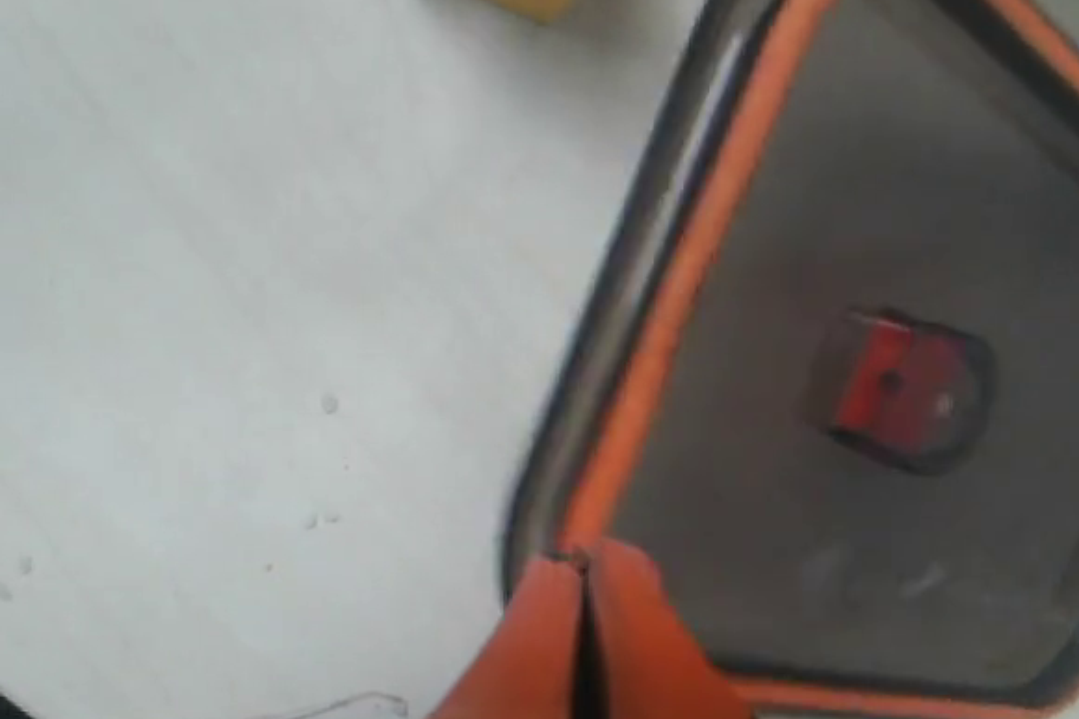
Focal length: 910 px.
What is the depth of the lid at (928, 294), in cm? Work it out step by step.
True size ≈ 19.1 cm
Edge pixels: (769, 708), (1039, 8)
Size in the image = √((1039 - 769)² + (708 - 8)²) = 750 px
Distance = focal length · true size / size in the image = 910 · 19.1 / 750 = 23.2 cm
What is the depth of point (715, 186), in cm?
19.1
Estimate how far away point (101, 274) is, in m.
0.177
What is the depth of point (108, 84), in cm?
16.7
